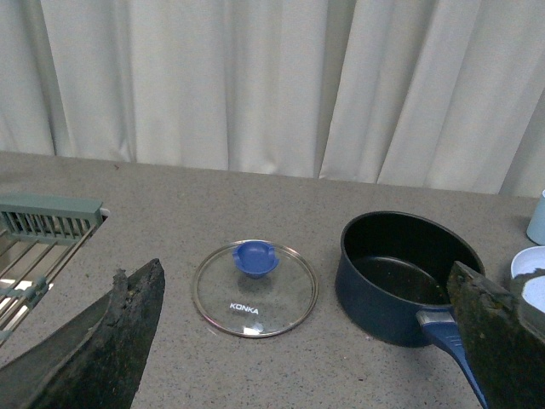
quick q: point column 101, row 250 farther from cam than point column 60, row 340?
yes
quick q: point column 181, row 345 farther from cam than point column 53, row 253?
no
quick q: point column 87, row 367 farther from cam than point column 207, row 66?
no
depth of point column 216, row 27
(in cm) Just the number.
58.1
